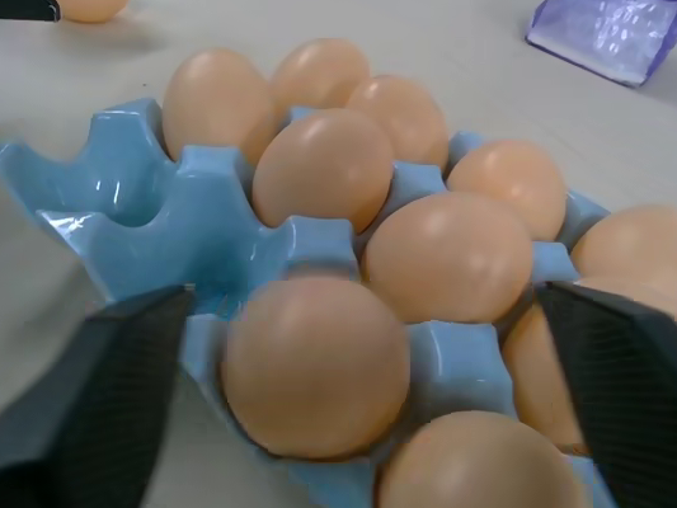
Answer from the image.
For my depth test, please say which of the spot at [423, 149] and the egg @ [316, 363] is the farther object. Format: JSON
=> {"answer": "spot at [423, 149]"}
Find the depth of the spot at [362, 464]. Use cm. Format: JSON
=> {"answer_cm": 10.8}
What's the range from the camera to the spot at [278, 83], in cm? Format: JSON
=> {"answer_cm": 21.8}
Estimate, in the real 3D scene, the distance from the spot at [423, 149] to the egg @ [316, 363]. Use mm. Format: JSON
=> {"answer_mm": 118}
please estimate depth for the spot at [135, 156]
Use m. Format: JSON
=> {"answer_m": 0.179}
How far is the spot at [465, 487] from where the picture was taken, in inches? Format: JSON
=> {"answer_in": 3.6}
